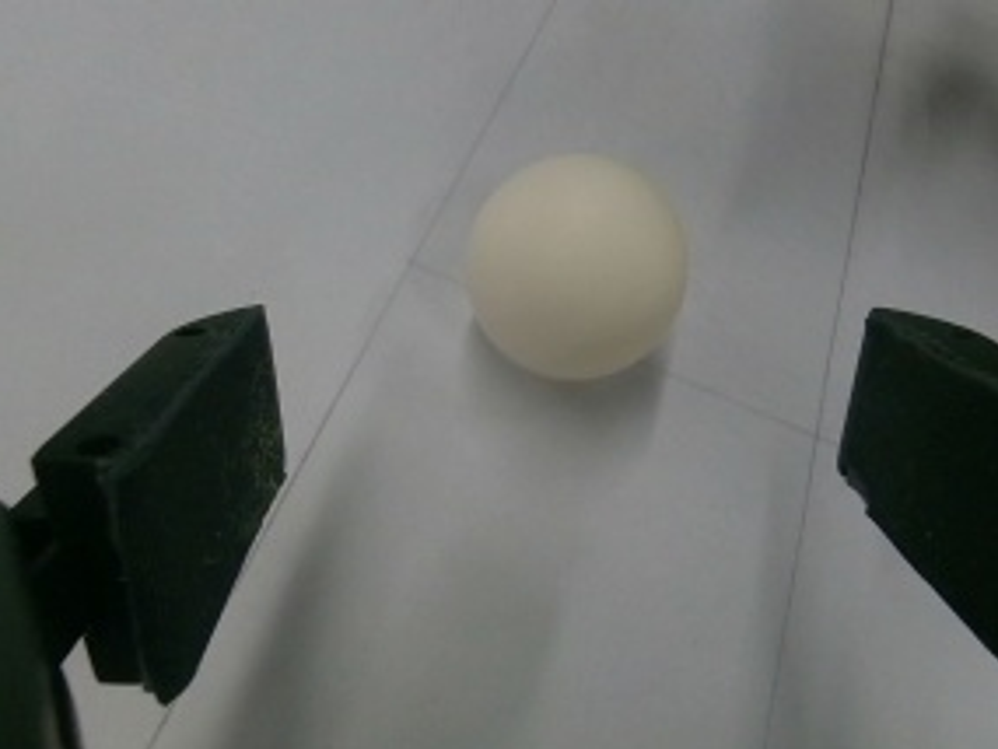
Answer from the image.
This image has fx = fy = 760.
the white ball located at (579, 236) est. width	4 cm.
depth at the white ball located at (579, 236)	12 cm.
